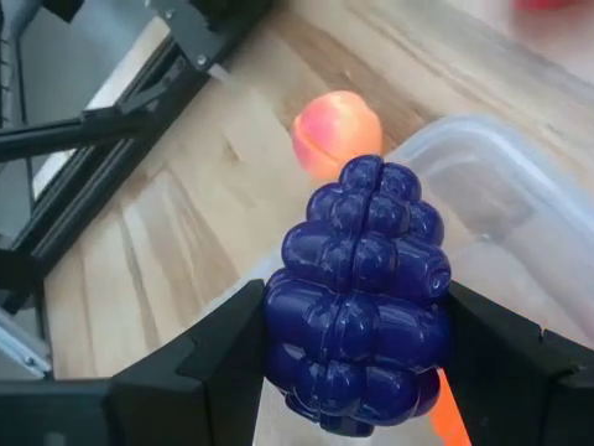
* **point (406, 129) z distance from camera (inches):** 9.4
* **distance from camera to point (27, 46) (inches):** 141.0
* **point (437, 182) depth (from camera) (inches):** 6.8
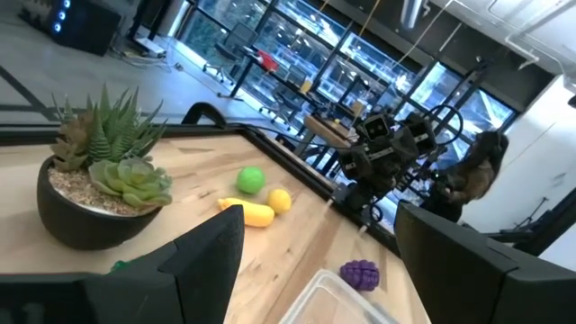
* **point (195, 288) z distance from camera (inches):** 2.6
* **distance from camera to point (101, 127) (inches):** 9.9
* **point (101, 223) depth (from camera) (inches):** 9.2
